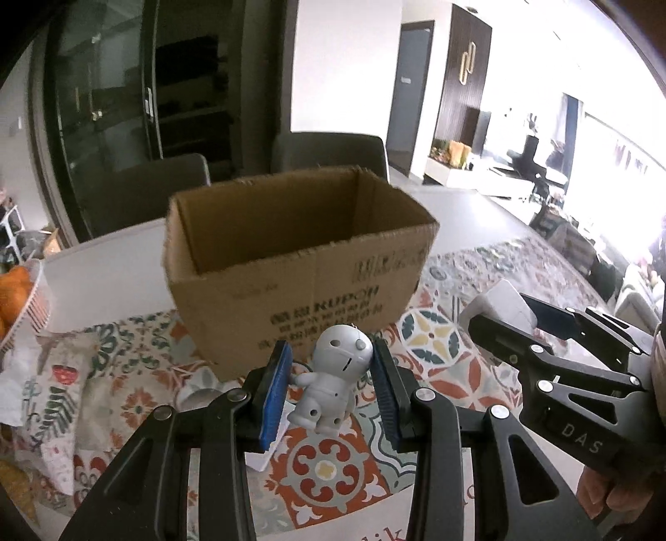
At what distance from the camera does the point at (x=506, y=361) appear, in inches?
About 4.0 in.
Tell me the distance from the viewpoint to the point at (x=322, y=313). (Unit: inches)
Somewhere near 8.9 in.
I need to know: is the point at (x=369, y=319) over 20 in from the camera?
no
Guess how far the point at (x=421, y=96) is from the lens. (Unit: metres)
Close to 2.177 m.
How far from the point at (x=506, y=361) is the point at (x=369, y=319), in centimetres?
approx 18.0 cm
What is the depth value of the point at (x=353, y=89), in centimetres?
Somewhere near 109.7 cm.
